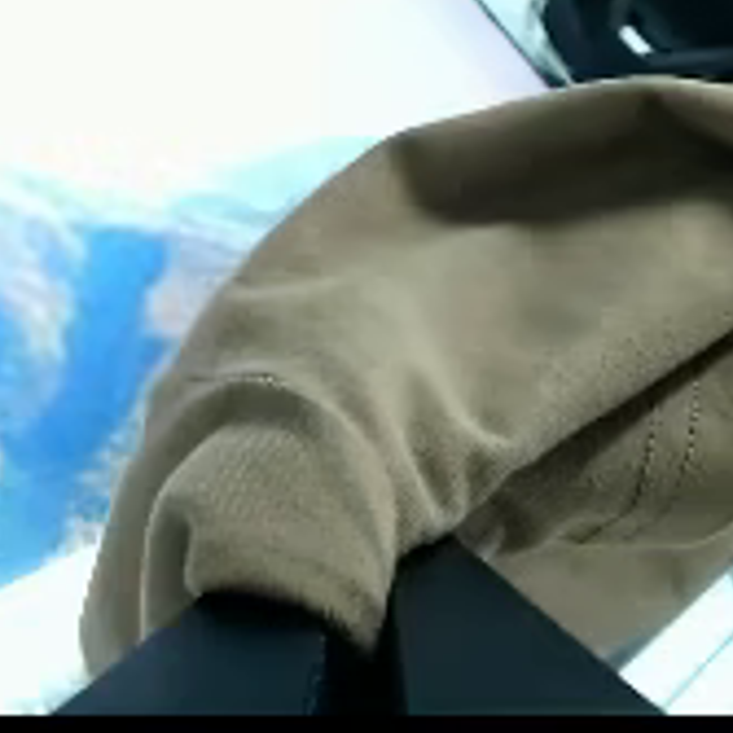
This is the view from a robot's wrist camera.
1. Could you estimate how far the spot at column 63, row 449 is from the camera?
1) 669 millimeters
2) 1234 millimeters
1) 669 millimeters
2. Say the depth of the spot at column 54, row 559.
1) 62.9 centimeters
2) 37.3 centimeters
1) 62.9 centimeters
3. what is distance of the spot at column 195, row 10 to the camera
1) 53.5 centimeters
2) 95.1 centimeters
2) 95.1 centimeters
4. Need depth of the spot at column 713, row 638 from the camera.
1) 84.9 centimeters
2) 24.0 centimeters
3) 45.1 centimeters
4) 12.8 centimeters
1) 84.9 centimeters
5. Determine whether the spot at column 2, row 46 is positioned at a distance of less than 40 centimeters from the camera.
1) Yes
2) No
2) No
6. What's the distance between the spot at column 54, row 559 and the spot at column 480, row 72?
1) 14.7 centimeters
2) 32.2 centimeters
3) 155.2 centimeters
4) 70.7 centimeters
4) 70.7 centimeters
